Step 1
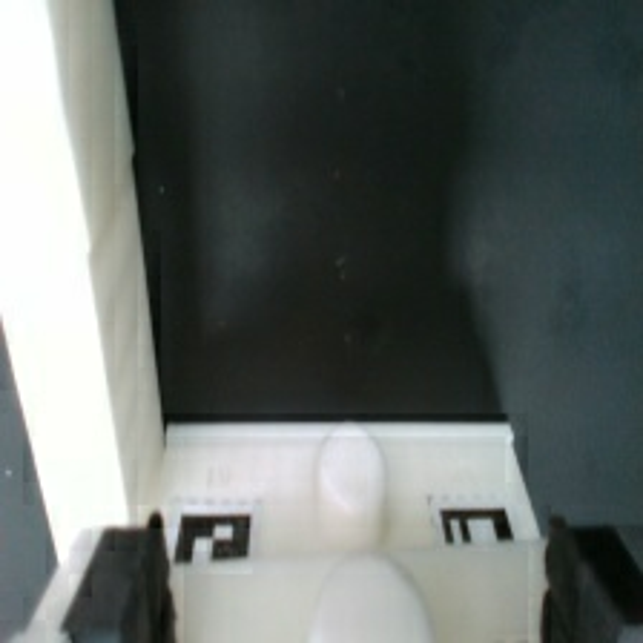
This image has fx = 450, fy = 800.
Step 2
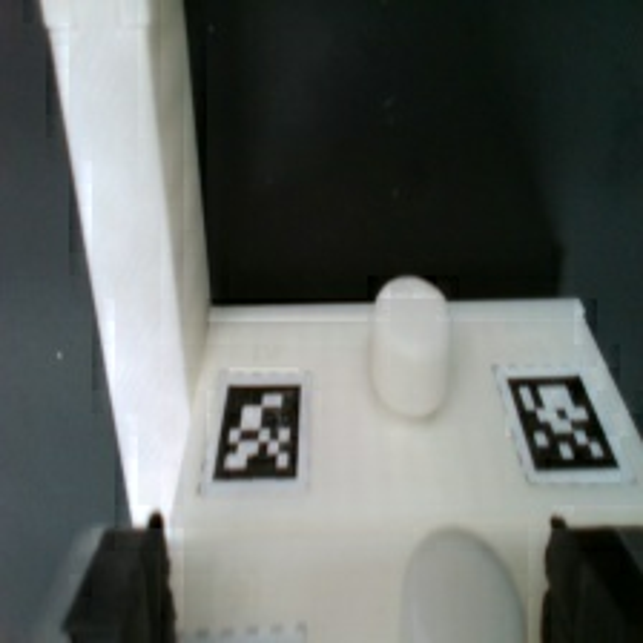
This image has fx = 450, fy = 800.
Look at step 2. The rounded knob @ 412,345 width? ~2.0 cm
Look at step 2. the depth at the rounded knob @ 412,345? ~11.2 cm
